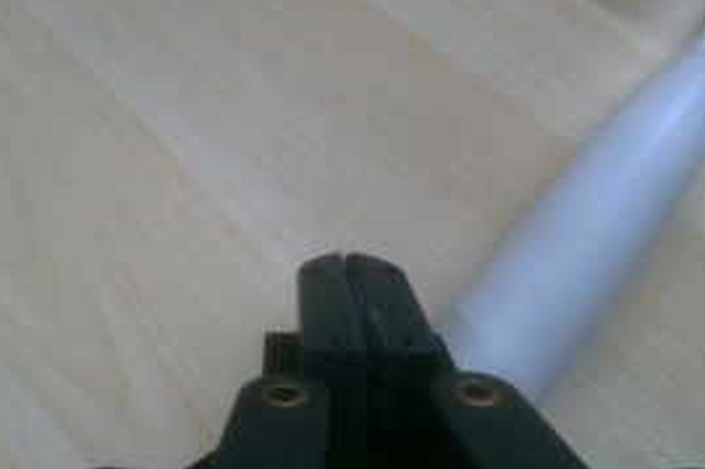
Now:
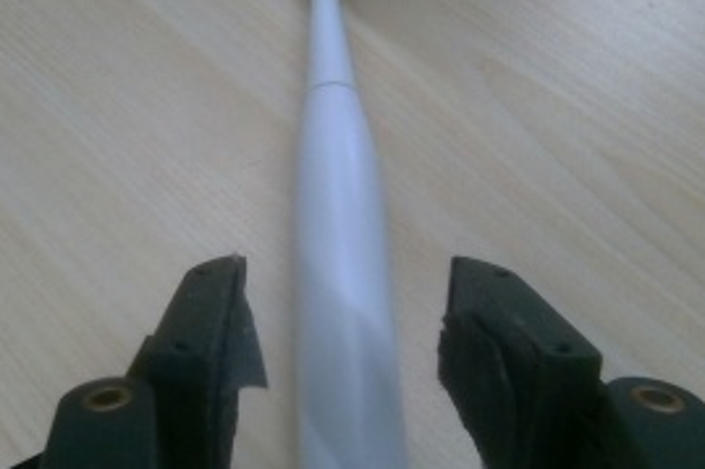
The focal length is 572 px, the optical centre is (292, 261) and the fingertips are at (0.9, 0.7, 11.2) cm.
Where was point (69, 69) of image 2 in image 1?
[269, 44]
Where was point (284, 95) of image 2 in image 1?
[515, 78]
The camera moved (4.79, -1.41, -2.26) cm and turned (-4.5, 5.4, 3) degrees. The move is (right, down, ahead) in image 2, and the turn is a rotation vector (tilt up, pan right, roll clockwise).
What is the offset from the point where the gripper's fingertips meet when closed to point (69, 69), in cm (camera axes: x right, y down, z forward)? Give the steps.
In image 1: (269, 44)
Lens distortion: small
Corrected for the turn = (269, 44) rotated by (4.5, -5.4, -3) degrees = (200, -8)
Disparity in x = 200 - 69 = 131 px
Pixels from centre = 200 - 292 = -92 px
Depth = (focal length × move right - pixels from centre × move ahead) / disparity = (572 × 4.79 - (-92) × (-2.26)) / 131 = (2739.88 - 207.92) / 131 = 2531.96 / 131 = 19.3 cm
Right of the camera = (x - centre x) × depth / focal length = (69 - 292) × 19.3 / 572 = -7.5 cm
Down from the camera = (y - centre y) × depth / focal length = (69 - 261) × 19.3 / 572 = -6.5 cm
From the fingertips = (right, down, depth) - fingertips = (-7.5, -6.5, 19.3) - (0.9, 0.7, 11.2) = (-8.4, -7.2, 8.1) cm
If I closed now, would that point be between the fingertips? no
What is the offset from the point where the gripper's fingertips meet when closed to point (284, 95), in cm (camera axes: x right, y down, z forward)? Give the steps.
In image 1: (515, 78)
Lens distortion: small
Corrected for the turn = (515, 78) rotated by (4.5, -5.4, -3) degrees = (450, 24)
Disparity in x = 450 - 284 = 166 px
Pixels from centre = 450 - 292 = 158 px
Depth = (focal length × move right - pixels from centre × move ahead) / disparity = (572 × 4.79 - 158 × (-2.26)) / 166 = (2739.88 - (-357.08)) / 166 = 3096.96 / 166 = 18.7 cm
Right of the camera = (x - centre x) × depth / focal length = (284 - 292) × 18.7 / 572 = -0.3 cm
Down from the camera = (y - centre y) × depth / focal length = (95 - 261) × 18.7 / 572 = -5.4 cm
From the fingertips = (right, down, depth) - fingertips = (-0.3, -5.4, 18.7) - (0.9, 0.7, 11.2) = (-1.2, -6.1, 7.5) cm
If I closed now, would that point be between the fingertips? no
